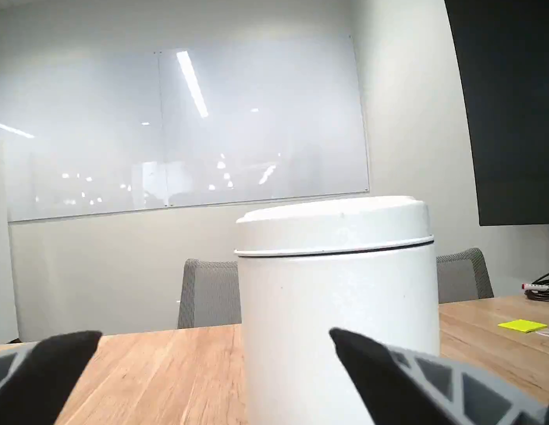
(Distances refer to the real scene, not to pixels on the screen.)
[INFO] the spot at (215,417) ↔ the spot at (5,130) distance: 3.2 meters
[INFO] the spot at (215,417) or the spot at (107,22) in front: The spot at (215,417)
[INFO] the spot at (363,160) depth: 2.9 meters
[INFO] line length the spot at (272,91) to the spot at (71,301): 2.2 meters
